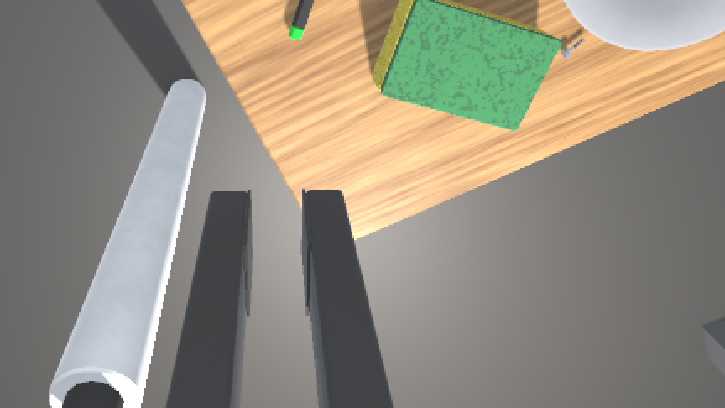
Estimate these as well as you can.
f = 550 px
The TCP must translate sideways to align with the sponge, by 13.3 cm right.
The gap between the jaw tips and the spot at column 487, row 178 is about 39.0 cm.
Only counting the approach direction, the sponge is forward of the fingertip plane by 26.5 cm.
